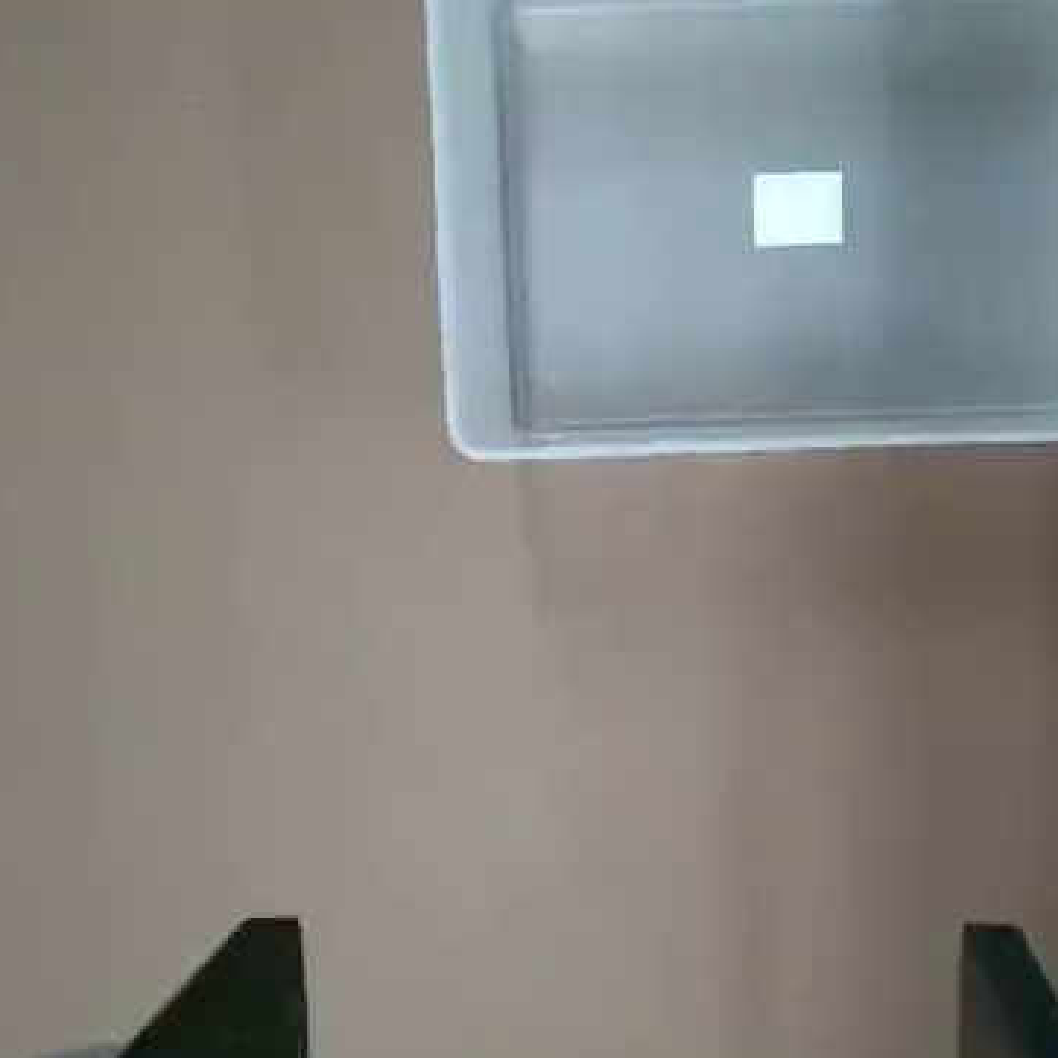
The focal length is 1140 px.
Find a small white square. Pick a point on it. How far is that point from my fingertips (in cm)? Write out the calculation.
Where the fingertips would meet: pixel (640, 942), depth: about 15.6 cm
Small white square: pixel (796, 206), depth: about 58.7 cm
Forward = object depth - fingertip depth = 58.7 - 15.6 = 43.1 cm
Right of the fingertips: about 5.8 cm
Down from the fingertips: about -24.1 cm
Total distance = sqrt(forward^2 + right^2 + down^2) = sqrt(43.1^2 + 5.8^2 + (-24.1)^2) = 49.7 cm
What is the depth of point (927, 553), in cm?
60.7
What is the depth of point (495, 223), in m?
0.569
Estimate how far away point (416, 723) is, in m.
0.618
